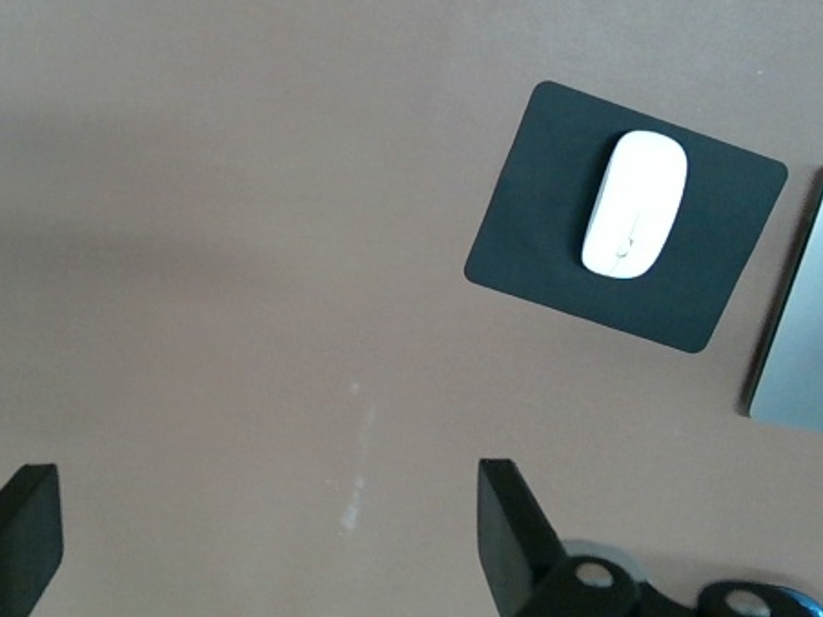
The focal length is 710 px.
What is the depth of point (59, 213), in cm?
53.8
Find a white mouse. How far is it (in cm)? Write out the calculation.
Pixel: (641, 192)
Opposite edges: (613, 277), (660, 135)
Apparent size = √((660 - 613)² + (277 - 135)²) = 150 px
Real size ≈ 11.0 cm
Distance from the camera = focal length · real size / apparent size = 710 · 11.0 / 150 = 52.1 cm
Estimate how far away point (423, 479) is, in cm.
58.5
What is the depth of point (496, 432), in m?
0.575
